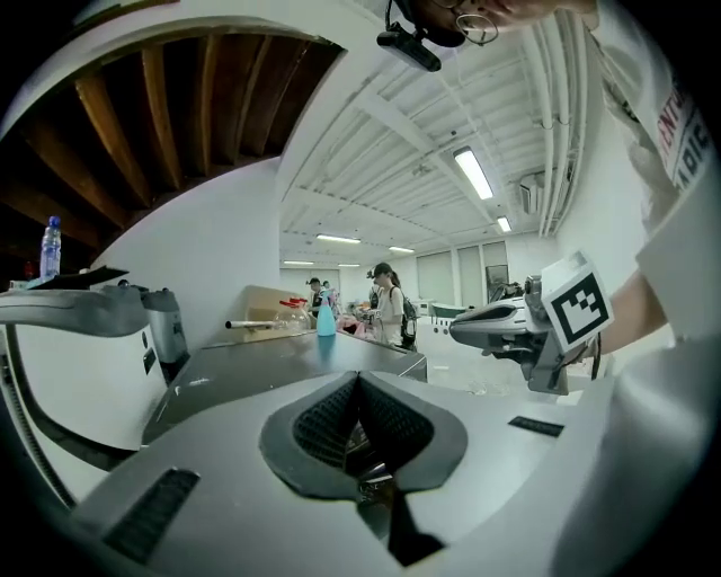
- depth gap the spot at pixel <291, 156> vs the spot at pixel <372, 360>: 0.9 metres
- depth gap the spot at pixel <486, 366> vs the spot at pixel <247, 382>: 2.0 metres
- depth gap the spot at pixel <361, 330> vs the spot at pixel <304, 177>: 0.5 metres
- the spot at pixel <278, 381> camera depth: 0.3 metres
